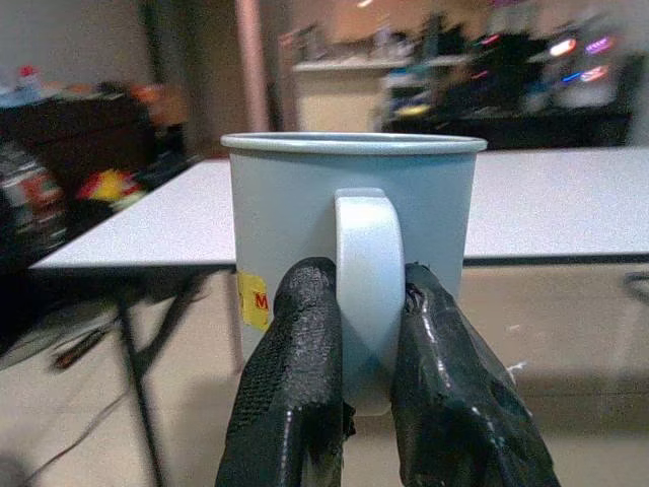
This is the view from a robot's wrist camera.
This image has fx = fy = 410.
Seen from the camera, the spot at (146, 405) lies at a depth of 72.0 cm.
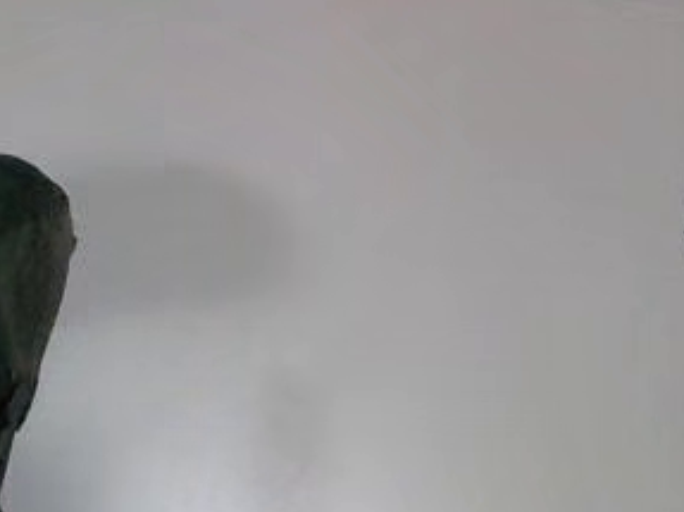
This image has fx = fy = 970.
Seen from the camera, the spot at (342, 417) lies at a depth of 26.4 cm.
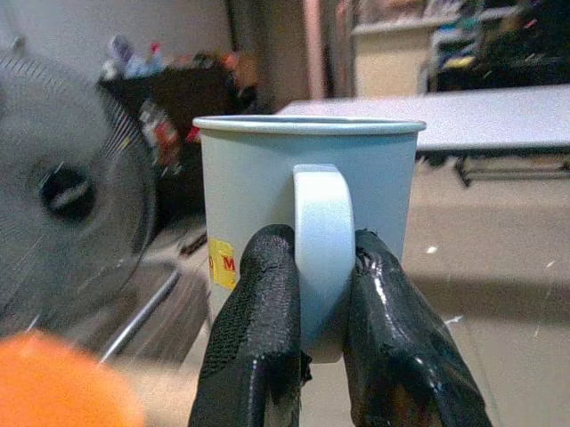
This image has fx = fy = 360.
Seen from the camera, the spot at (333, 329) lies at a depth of 8.0 cm.
